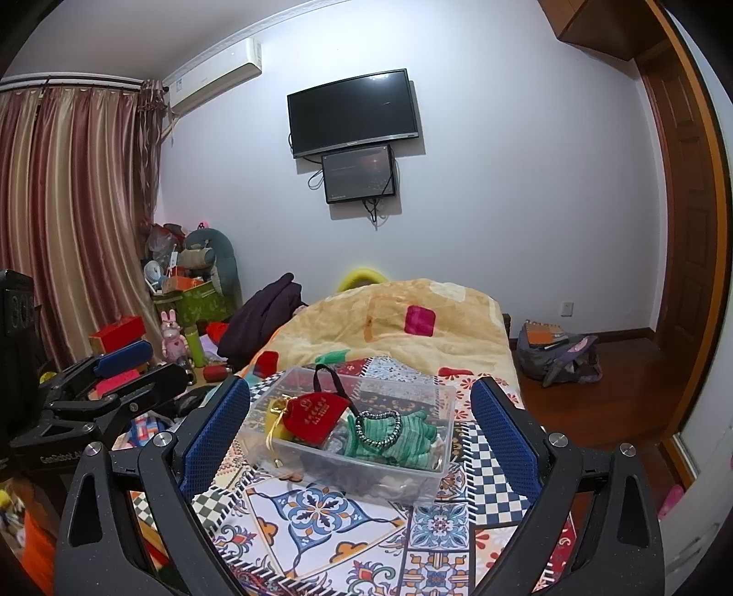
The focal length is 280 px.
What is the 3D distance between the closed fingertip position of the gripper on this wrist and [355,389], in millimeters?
307

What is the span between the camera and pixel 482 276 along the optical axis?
4.963 feet

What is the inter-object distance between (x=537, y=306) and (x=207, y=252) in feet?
7.020

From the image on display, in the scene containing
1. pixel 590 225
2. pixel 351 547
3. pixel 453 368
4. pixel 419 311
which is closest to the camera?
pixel 351 547

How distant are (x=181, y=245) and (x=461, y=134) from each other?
6.666 ft

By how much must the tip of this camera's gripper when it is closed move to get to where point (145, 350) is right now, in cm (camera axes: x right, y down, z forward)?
(-18.3, 0.3, 6.1)

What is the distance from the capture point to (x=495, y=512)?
229mm

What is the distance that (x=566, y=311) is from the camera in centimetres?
142.9

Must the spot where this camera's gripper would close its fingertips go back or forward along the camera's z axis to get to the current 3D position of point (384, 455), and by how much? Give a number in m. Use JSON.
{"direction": "forward", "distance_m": 0.142}

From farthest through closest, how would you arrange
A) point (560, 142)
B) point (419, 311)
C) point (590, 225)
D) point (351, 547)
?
point (590, 225), point (560, 142), point (419, 311), point (351, 547)

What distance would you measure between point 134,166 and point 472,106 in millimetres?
2337

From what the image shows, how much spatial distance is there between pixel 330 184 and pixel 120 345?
1.362 m

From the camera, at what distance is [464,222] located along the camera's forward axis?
143.9 cm

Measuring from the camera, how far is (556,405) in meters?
1.042

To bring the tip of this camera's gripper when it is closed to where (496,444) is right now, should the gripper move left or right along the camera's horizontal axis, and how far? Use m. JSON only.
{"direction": "right", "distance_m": 0.051}

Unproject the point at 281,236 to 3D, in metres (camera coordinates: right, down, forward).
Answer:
(-0.488, -0.433, 1.733)

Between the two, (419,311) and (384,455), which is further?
(419,311)

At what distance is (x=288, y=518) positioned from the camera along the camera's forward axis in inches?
9.78

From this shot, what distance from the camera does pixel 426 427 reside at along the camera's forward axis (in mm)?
306

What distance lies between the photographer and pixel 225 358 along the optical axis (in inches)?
40.91

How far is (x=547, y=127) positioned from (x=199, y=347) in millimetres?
2146

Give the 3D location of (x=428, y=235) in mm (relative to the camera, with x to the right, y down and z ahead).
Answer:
(391, -383, 1516)

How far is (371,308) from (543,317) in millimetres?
1280

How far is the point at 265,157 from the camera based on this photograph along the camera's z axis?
1.576 m

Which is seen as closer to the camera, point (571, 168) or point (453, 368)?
point (453, 368)

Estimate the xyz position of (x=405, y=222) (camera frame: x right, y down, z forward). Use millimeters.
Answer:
(264, -457, 1524)

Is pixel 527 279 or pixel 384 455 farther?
pixel 527 279
